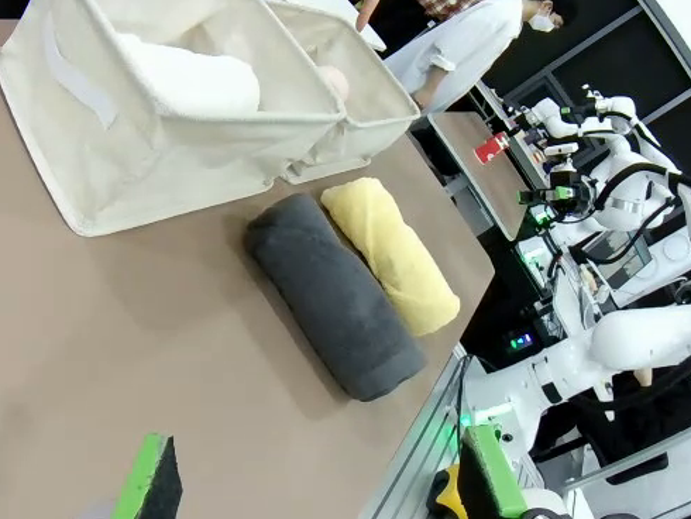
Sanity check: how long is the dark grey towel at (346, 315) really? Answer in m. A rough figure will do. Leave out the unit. 0.20
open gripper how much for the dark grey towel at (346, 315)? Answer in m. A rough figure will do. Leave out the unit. 0.08
